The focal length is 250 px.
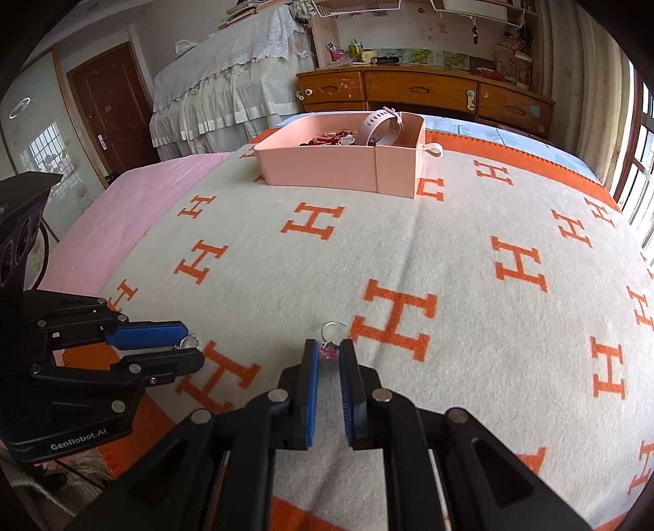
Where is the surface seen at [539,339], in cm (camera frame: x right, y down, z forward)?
(12.9, 3.5, 10.9)

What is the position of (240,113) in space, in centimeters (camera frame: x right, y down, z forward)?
(-47.9, -92.0, 108.3)

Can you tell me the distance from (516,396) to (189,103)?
76.48 inches

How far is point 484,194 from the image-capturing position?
0.655ft

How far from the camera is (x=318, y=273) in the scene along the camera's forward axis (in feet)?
0.558

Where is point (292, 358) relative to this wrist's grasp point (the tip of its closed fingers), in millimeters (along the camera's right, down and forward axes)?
(-21, 7, 5)

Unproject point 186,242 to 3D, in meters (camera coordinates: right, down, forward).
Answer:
(-0.146, -0.041, 0.227)

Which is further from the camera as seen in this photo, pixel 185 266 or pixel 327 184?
pixel 327 184

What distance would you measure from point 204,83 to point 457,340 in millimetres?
1804

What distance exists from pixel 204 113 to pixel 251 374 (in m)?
1.667

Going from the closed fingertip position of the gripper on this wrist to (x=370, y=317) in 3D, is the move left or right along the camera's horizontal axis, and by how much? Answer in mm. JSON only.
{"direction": "right", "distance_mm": 24}

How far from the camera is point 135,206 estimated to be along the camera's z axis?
2.241 ft

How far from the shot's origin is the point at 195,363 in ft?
0.435

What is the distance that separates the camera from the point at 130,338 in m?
0.119

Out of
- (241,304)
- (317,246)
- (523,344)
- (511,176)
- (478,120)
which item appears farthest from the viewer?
(478,120)

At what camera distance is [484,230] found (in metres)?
0.170

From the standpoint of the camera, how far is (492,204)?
0.189m

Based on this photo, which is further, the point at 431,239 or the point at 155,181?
the point at 155,181

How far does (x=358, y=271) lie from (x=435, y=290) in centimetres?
5.2

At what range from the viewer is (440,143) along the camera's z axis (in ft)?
0.918

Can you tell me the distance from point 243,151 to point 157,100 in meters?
2.101

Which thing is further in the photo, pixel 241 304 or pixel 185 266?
pixel 185 266

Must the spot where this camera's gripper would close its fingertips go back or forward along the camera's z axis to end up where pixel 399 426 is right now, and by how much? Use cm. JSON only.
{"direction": "back", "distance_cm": 6.6}

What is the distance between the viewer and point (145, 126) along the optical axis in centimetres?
202.0

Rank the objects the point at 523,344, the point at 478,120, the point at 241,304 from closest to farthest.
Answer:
the point at 523,344, the point at 241,304, the point at 478,120

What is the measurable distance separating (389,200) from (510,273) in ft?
0.393

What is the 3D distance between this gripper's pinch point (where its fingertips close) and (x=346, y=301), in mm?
35
